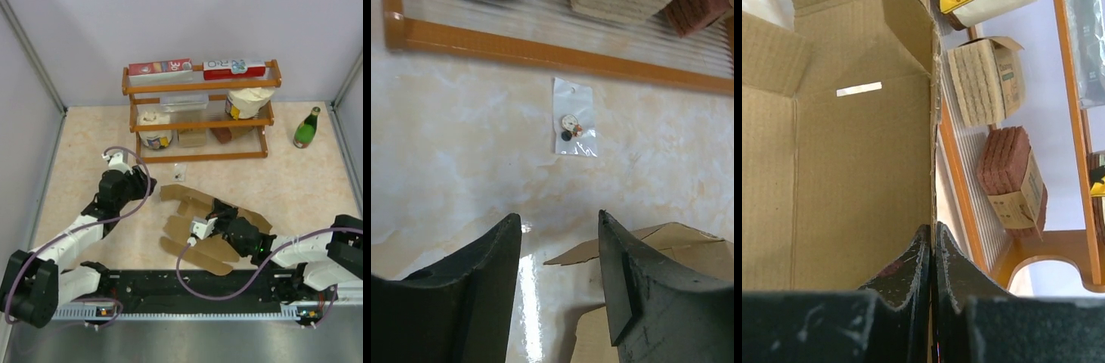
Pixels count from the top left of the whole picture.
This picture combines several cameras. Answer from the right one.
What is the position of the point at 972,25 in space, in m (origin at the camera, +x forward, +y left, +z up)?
(0.407, -0.062, 0.200)

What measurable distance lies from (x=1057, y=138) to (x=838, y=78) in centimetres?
53.6

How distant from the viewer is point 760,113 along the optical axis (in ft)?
0.618

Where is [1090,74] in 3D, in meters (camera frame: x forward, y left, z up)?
(0.376, -0.201, 0.129)

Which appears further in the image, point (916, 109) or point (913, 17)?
point (916, 109)

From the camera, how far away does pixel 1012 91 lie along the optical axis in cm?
43.8

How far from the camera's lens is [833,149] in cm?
19.1

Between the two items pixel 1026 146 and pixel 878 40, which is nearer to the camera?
pixel 878 40

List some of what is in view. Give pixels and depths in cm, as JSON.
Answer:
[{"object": "panel", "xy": [828, 152], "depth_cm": 19.2}]

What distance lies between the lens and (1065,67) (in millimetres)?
321

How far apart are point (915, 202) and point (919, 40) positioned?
0.265ft

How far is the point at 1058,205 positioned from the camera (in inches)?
26.08

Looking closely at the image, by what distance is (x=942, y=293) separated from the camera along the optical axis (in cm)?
7.5

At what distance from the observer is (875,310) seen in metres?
0.033

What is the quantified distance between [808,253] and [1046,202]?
1.377ft

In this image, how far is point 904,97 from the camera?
7.01 inches

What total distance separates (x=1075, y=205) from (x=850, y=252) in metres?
0.586
